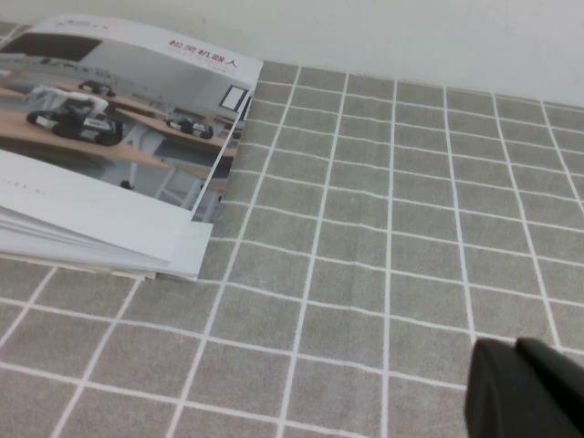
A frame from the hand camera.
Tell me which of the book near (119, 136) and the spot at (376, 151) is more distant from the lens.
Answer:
spot at (376, 151)
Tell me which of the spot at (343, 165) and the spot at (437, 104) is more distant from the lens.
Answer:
spot at (437, 104)
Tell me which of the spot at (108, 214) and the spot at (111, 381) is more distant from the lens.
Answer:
spot at (108, 214)
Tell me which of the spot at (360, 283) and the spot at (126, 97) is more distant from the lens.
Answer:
spot at (126, 97)
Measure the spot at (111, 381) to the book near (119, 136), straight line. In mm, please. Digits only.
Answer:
202
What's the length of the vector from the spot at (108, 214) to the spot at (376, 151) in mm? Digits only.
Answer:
237
